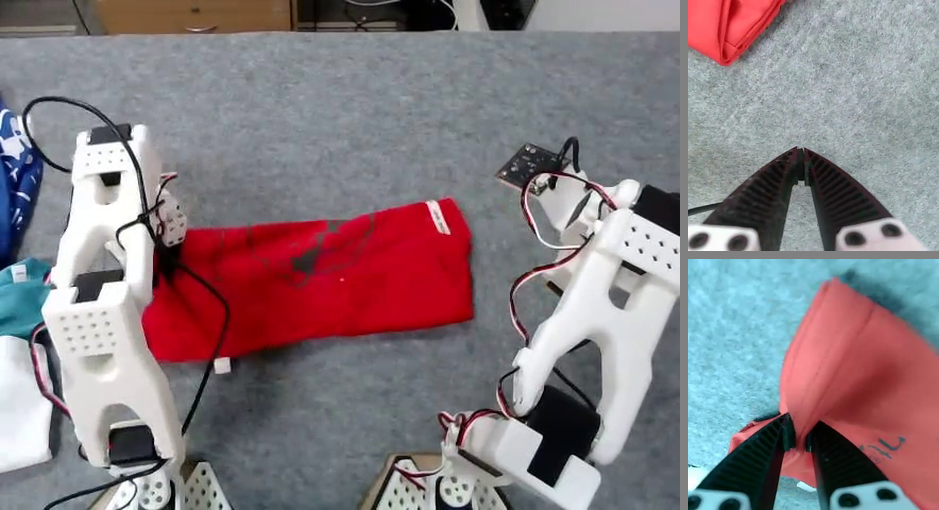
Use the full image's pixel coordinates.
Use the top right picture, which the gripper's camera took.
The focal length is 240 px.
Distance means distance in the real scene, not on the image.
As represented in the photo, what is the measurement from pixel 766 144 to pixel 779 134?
0.049 ft

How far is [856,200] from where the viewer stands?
0.093 meters

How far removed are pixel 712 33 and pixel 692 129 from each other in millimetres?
83

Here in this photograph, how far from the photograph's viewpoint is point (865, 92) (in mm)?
201

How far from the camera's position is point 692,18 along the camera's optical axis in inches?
6.07

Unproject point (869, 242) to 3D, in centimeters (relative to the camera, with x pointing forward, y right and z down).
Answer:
(7.2, 1.7, 3.5)

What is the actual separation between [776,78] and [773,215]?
0.124 m

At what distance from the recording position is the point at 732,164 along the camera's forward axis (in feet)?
0.710

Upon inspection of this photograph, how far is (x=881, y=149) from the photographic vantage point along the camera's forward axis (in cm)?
22.6

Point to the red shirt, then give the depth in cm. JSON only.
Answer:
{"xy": [703, 25], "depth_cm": 15.5}

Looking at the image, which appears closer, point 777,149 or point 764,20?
point 764,20

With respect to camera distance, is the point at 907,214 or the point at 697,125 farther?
the point at 907,214

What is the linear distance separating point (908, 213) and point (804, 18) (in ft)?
0.748

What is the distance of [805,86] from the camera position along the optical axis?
194 mm

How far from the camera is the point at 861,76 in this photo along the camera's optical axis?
195 mm

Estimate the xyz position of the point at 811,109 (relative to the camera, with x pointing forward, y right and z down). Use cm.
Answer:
(20.2, -0.2, -1.4)

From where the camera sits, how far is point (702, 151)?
20.8 centimetres

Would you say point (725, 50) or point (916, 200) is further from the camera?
point (916, 200)
